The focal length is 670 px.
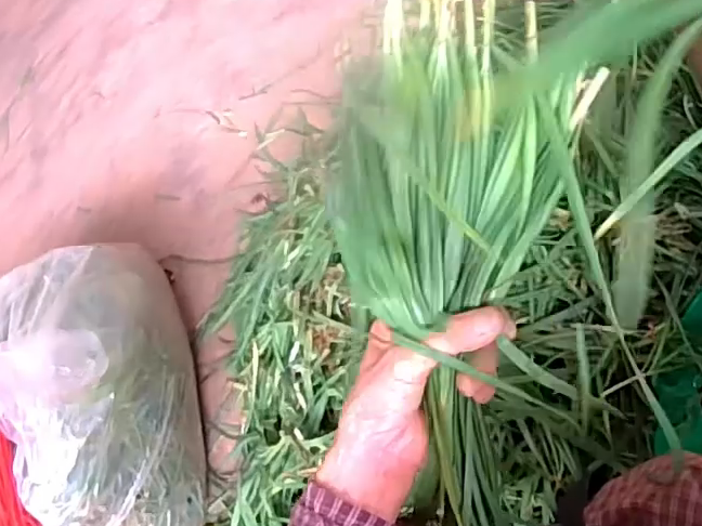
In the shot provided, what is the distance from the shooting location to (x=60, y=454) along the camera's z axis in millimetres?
680

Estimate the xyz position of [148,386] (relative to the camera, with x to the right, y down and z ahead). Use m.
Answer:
(-0.259, 0.147, 0.811)

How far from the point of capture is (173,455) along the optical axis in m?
0.86

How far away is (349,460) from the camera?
1.197 feet

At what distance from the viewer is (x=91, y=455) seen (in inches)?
27.72

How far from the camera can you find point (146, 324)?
0.86 metres

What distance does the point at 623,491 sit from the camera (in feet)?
1.27

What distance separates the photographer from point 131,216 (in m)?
1.30

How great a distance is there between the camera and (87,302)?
33.33 inches

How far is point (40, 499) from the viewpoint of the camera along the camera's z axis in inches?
27.16
